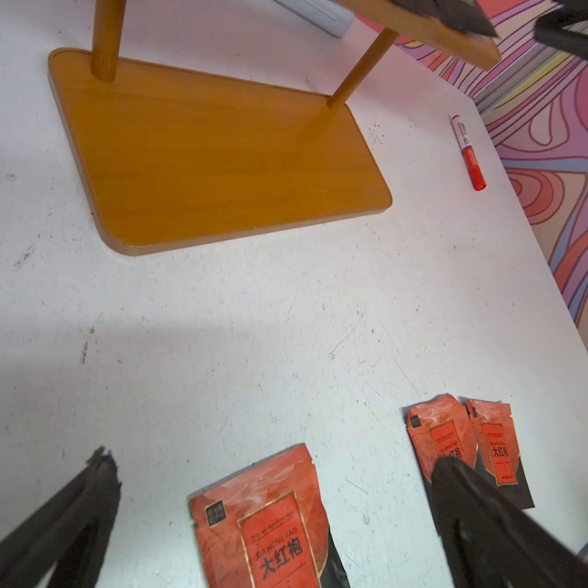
What is the depth value of the orange bag at x=264, y=535?
A: 10 centimeters
B: 31 centimeters
C: 18 centimeters
C
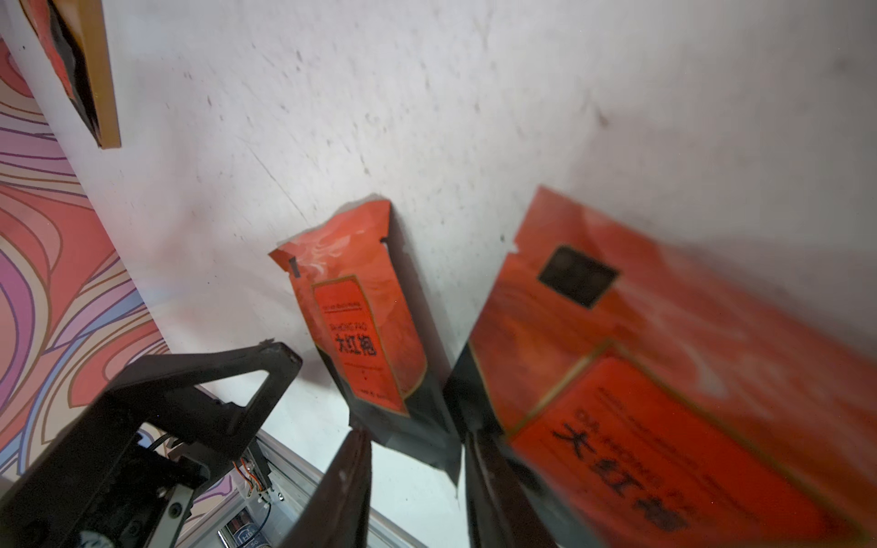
What is the depth value of the orange bag at x=683, y=417?
A: 6 centimeters
B: 9 centimeters
A
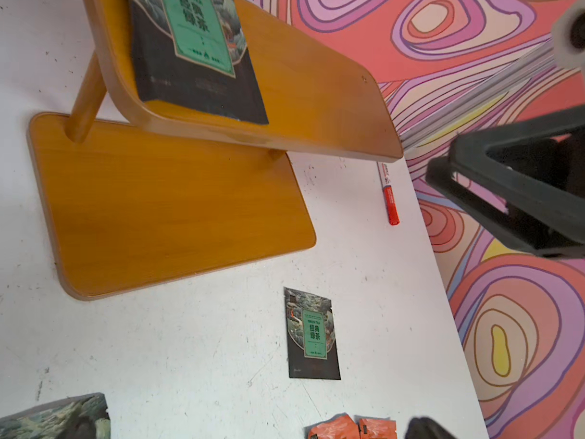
What is the depth value of the green label at x=315, y=333?
A: 37 centimeters
B: 74 centimeters
A
